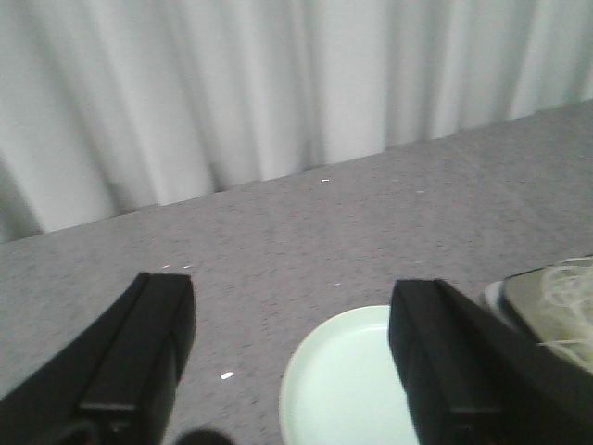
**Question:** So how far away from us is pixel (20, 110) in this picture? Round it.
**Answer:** 46 centimeters

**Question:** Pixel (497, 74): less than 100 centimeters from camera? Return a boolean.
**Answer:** True

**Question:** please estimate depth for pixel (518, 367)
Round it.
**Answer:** 7 centimeters

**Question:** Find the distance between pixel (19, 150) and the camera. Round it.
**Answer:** 48 centimeters

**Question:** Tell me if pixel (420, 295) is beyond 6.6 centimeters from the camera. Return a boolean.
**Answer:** True

